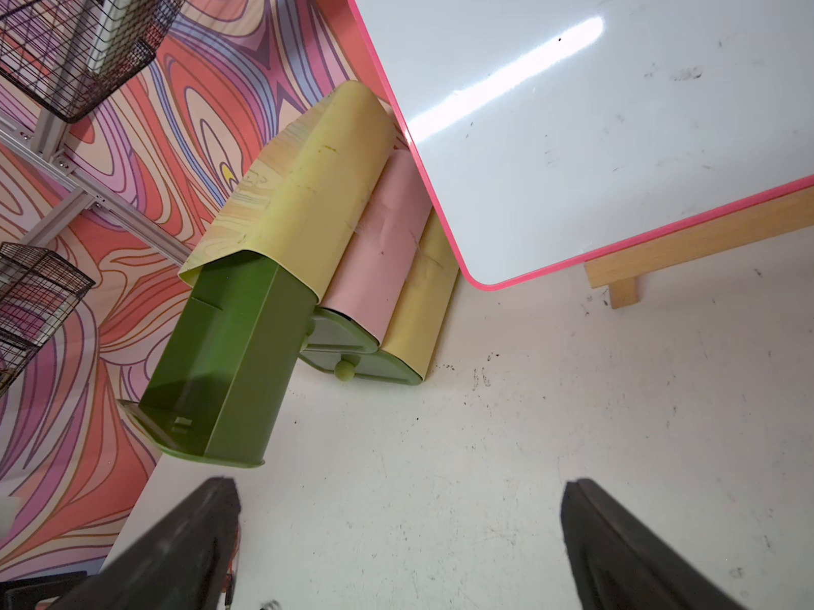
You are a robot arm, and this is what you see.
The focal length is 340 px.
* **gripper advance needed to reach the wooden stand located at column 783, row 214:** 15.4 cm
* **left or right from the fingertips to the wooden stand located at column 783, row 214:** Right
